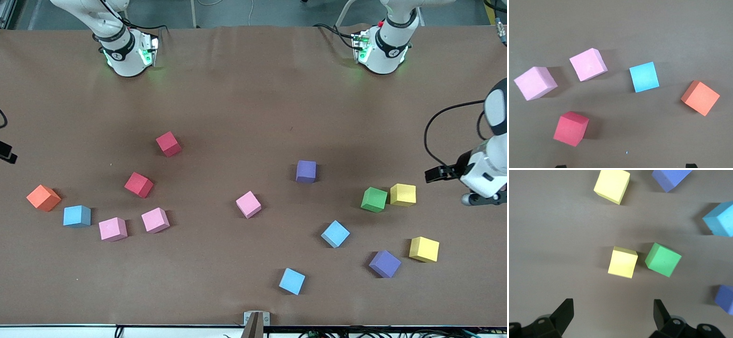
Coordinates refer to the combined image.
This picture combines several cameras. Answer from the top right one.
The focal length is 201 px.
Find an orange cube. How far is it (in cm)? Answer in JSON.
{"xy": [700, 98], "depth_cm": 47.1}
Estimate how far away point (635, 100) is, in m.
0.54
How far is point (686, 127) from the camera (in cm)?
54.1
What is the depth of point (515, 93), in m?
0.55
